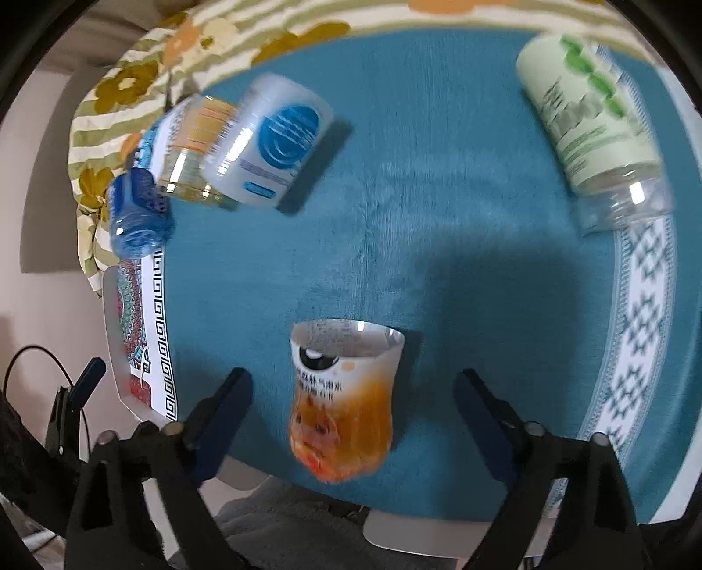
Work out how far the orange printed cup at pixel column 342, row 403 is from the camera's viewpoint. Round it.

Approx. 10 centimeters

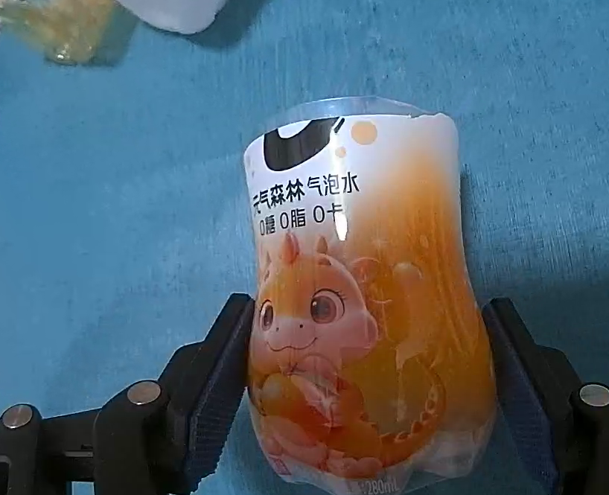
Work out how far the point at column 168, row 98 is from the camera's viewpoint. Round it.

Approx. 17 centimeters

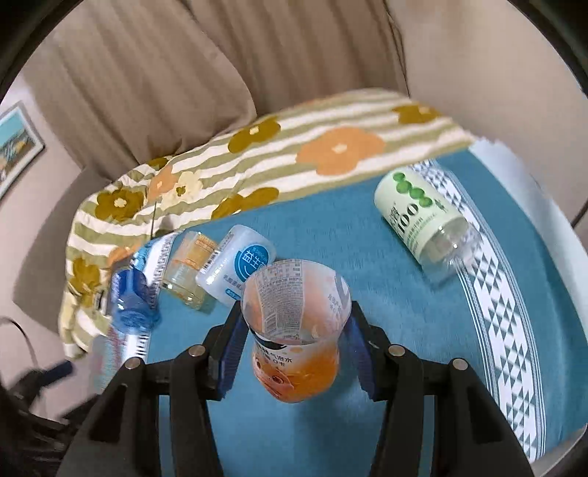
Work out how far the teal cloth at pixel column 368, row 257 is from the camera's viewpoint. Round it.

Approx. 22 centimeters

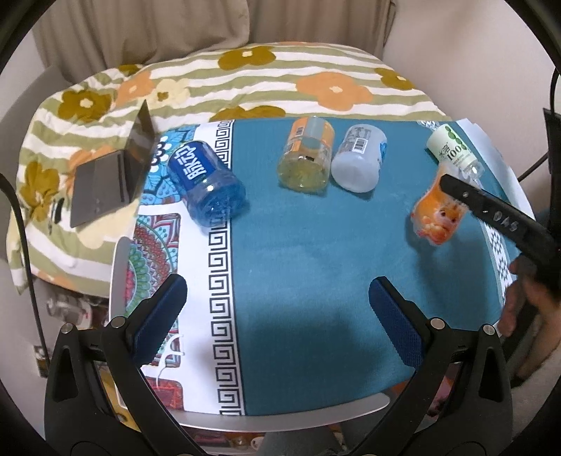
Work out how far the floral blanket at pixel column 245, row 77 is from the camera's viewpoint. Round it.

Approx. 70 centimeters

